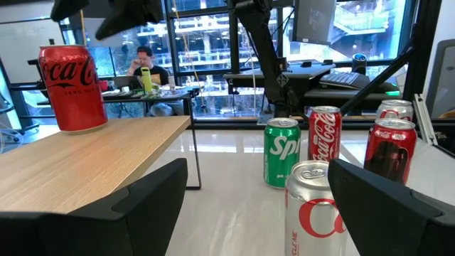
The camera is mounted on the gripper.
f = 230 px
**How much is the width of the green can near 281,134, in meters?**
0.062 meters

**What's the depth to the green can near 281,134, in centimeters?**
38.4 centimeters

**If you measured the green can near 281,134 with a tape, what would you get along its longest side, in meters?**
0.125 meters

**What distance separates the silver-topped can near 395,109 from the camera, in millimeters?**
479 millimeters

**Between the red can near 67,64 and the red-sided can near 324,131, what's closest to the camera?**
the red can

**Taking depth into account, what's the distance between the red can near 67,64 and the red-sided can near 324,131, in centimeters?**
44.2 centimeters

